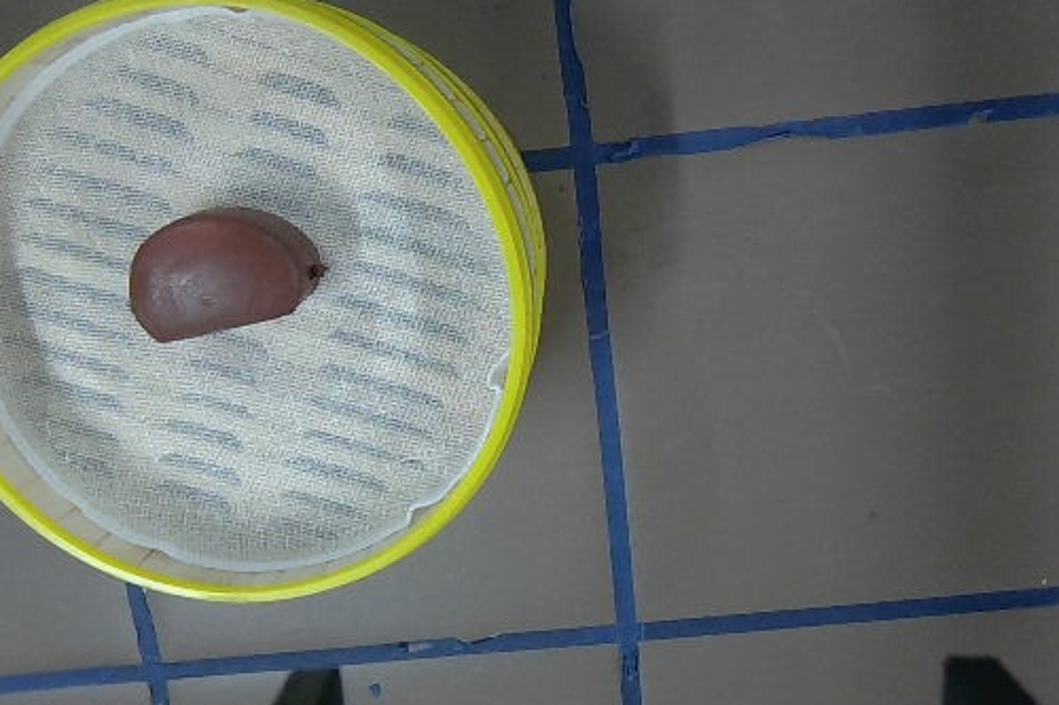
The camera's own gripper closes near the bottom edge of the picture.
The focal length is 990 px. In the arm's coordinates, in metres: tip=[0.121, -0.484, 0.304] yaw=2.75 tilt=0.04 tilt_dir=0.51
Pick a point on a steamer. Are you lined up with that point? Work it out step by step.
Steamer: at (515, 244)
Going straight down, the gripper lands at: (608, 356)
Offset right in the image ≈ -0.033 m
Offset up in the image ≈ 0.061 m
Image right, in the arm's axes = (cos(yaw), sin(yaw)) = (cos(2.75), sin(2.75)) = (-0.924, 0.382)
Image up, in the arm's axes = (-sin(yaw), cos(yaw)) = (-0.382, -0.924)
Move = offset right × image right + offset up × image up = -0.033 × (-0.924, 0.382) + 0.061 × (-0.382, -0.924) = (0.007, -0.069) m
Goal = tip + move = (0.121, -0.484) + (0.007, -0.069) = (0.128, -0.553) m
Distance to move = √(0.007² + (-0.069)²) = 0.069 m
Lined up (within 0.02 m)? 0.069 ≥ 0.02, so no
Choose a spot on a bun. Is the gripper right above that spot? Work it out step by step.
Bun: at (221, 276)
Going straight down, the gripper lands at: (608, 356)
Offset right in the image ≈ -0.139 m
Offset up in the image ≈ 0.052 m
Image right, in the arm's axes = (cos(yaw), sin(yaw)) = (cos(2.75), sin(2.75)) = (-0.924, 0.382)
Image up, in the arm's axes = (-sin(yaw), cos(yaw)) = (-0.382, -0.924)
Move = offset right × image right + offset up × image up = -0.139 × (-0.924, 0.382) + 0.052 × (-0.382, -0.924) = (0.109, -0.101) m
Goal = tip + move = (0.121, -0.484) + (0.109, -0.101) = (0.230, -0.585) m
Distance to move = √(0.109² + (-0.101)²) = 0.149 m
Lined up (within 0.02 m)? 0.149 ≥ 0.02, so no
